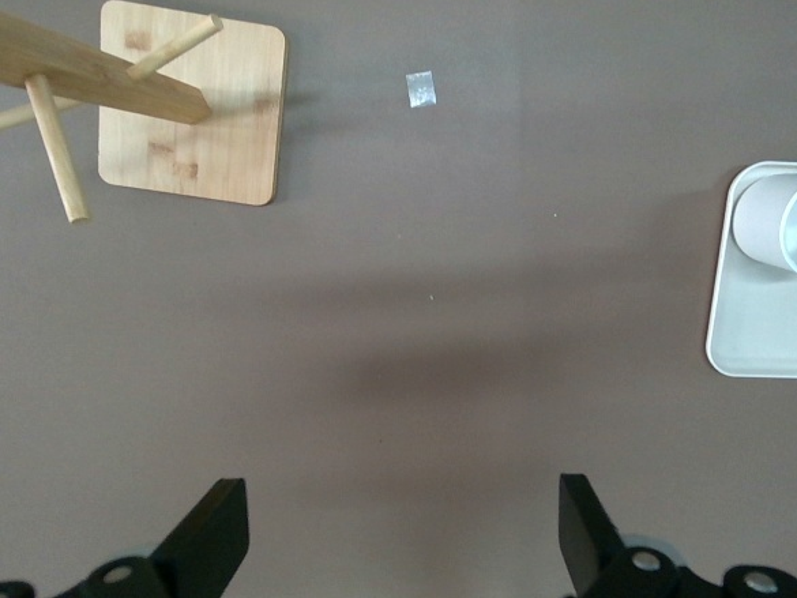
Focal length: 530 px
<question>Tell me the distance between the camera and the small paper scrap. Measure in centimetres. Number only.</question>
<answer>48.7</answer>
